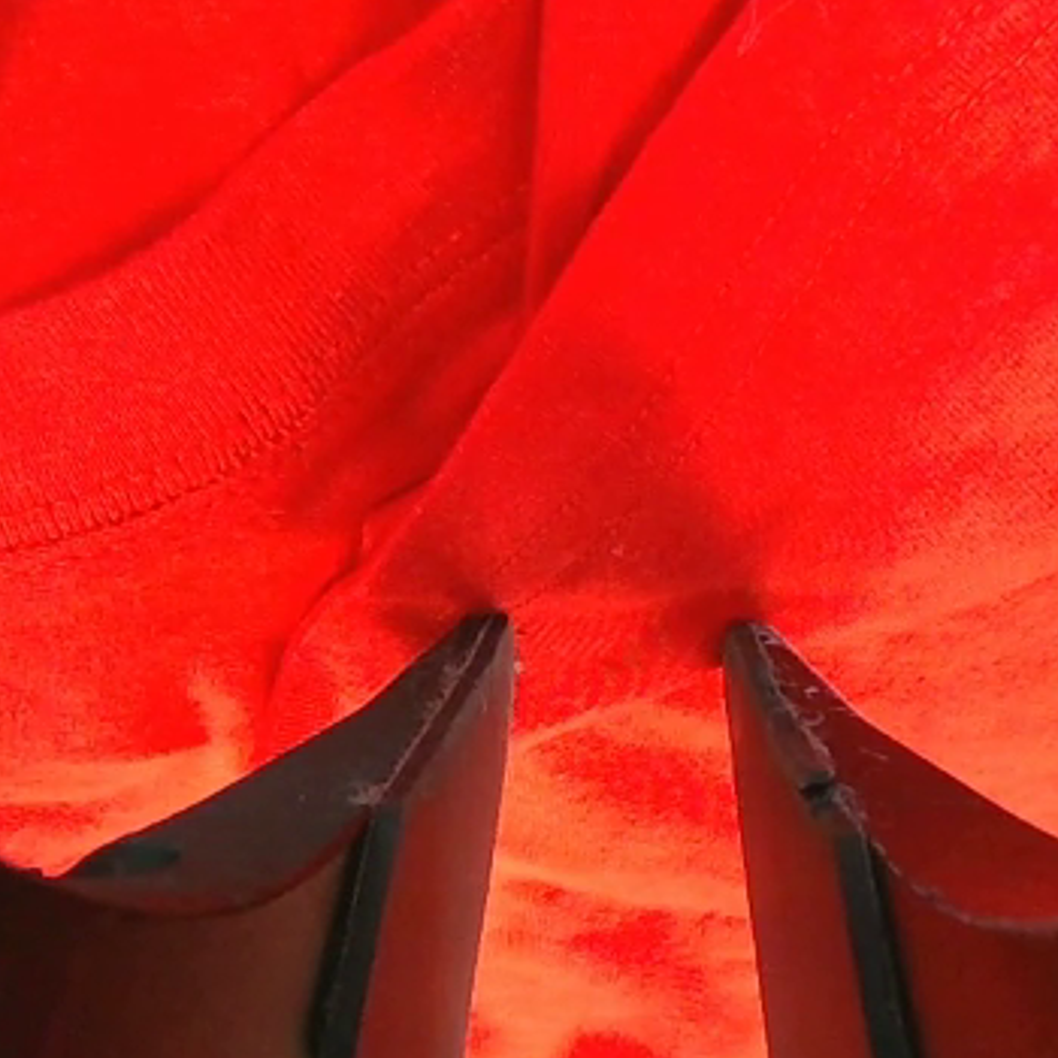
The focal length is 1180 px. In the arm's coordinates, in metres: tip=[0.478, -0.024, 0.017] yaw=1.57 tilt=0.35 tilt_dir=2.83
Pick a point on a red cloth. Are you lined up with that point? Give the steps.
Red cloth: pixel (962, 222)
Spot straight below the gripper: (612, 644)
Offset right in the image ≈ 0.034 m
Offset up in the image ≈ 0.057 m
Image right, in the arm's axes = (cos(yaw), sin(yaw)) = (cos(1.57), sin(1.57)) = (0.001, 1.000)
Image up, in the arm's axes = (-sin(yaw), cos(yaw)) = (-1.000, 0.001)
Move = offset right · image right + offset up · image up = 0.034 · (0.001, 1.000) + 0.057 · (-1.000, 0.001) = (-0.057, 0.034) m
Goal = tip + move = (0.478, -0.024) + (-0.057, 0.034) = (0.421, 0.010) m
Length of the move = √((-0.057)² + 0.034²) = 0.066 m
Lined up (within 0.02 m)? 0.066 ≥ 0.02, so no
